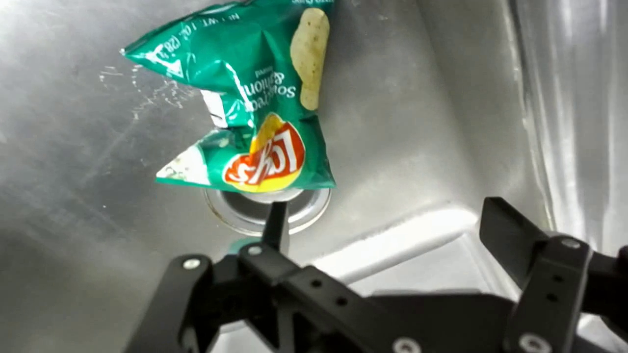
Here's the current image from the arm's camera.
Input: If the packet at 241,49 were pushed to the drain, would it move closer to the viewer or farther from the viewer?
Output: farther
Input: Would you say the logo is wider than 11 cm? True or false?
Output: false
Input: In the wrist camera image, which vertical direction is the packet from the drain? Reply with down or up.
Output: up
Input: the spot where the logo at 262,170 is: what camera-relative move (left/right, up/down, forward/back) gets the packet at 241,49 there?
Output: 0.5 cm right, 6.1 cm down and 3.8 cm forward
